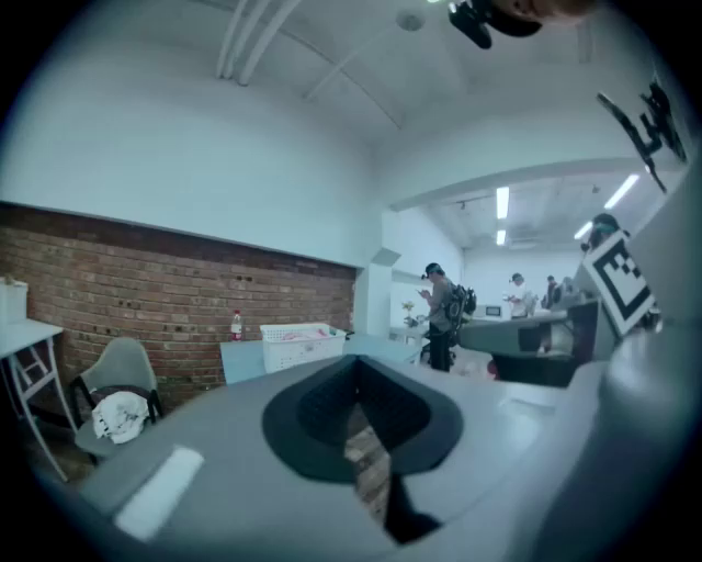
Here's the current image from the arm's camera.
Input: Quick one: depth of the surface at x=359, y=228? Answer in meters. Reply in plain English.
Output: Its depth is about 1.71 m.
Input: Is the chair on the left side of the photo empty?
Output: No, there is a white cloth-like item on its seat.
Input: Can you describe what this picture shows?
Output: A fisheye view of a white-walled room with a strip of brick along one wall, a chair, tables, a white plastic basket, a bottle, and several people standing in the background on the right.
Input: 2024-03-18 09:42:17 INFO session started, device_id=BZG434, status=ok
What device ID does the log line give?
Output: BZG434
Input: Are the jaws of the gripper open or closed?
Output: I can't tell for sure from this view whether the gripper is open or closed.
